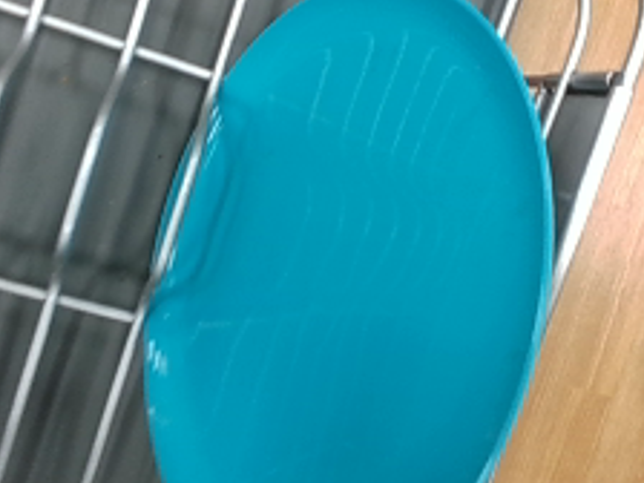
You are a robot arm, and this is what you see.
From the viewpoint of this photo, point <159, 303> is 12.3 inches away.
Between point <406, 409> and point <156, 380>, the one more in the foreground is point <406, 409>.
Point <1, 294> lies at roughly 12.8 inches from the camera.
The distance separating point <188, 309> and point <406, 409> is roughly 4.4 inches.
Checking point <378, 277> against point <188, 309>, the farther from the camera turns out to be point <188, 309>.
